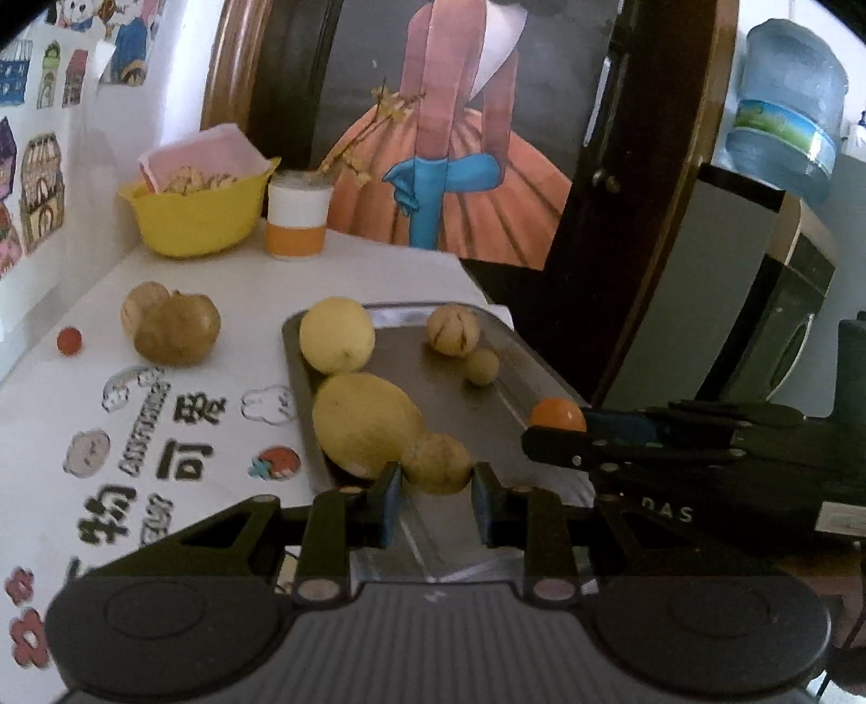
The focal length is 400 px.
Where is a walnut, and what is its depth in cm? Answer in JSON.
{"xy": [452, 328], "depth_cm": 32.6}
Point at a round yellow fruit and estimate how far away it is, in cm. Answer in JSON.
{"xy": [336, 336], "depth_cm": 26.8}
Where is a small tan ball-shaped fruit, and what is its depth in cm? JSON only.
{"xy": [482, 366], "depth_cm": 30.7}
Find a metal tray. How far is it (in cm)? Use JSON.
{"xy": [449, 396], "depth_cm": 29.8}
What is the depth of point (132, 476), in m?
0.171
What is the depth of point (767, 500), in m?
0.094
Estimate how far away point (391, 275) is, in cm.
48.3
